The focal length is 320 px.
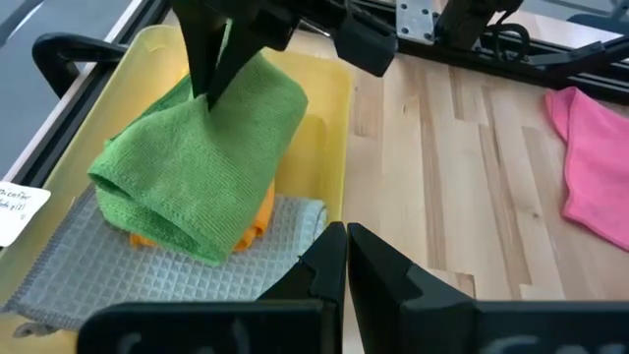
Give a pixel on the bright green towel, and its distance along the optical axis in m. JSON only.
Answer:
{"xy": [205, 168], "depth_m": 0.197}

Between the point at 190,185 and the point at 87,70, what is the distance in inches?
8.59

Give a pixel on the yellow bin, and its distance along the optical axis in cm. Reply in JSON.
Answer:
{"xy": [329, 117], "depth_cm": 33.0}

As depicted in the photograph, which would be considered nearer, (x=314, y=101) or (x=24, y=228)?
(x=24, y=228)

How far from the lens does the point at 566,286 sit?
28.9cm

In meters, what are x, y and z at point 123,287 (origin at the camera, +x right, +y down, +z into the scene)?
(-0.128, 0.071, 0.208)

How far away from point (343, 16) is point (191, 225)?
0.140 metres

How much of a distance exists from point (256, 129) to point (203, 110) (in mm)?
38

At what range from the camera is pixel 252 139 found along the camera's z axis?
0.223m

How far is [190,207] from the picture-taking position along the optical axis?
7.27 inches

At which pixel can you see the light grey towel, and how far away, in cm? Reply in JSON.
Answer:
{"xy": [147, 265], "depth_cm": 21.8}

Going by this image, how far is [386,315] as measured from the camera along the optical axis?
0.208ft

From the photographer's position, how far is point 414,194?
0.311 metres

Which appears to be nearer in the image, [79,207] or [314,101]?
[79,207]

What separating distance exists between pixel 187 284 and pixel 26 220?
98 mm

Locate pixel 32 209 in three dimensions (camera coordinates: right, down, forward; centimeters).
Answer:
(-16.3, 1.7, 18.0)

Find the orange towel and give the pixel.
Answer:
(254, 228)

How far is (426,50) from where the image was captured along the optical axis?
0.408 m

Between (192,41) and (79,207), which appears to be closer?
(192,41)

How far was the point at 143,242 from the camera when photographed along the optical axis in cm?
22.0

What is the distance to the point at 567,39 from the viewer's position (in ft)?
1.606
